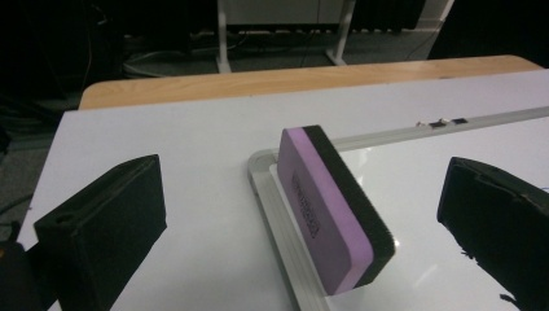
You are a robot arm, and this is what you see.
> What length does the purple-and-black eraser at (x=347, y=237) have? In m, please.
0.106 m
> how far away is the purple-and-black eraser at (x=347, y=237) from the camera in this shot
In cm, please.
14.3 cm
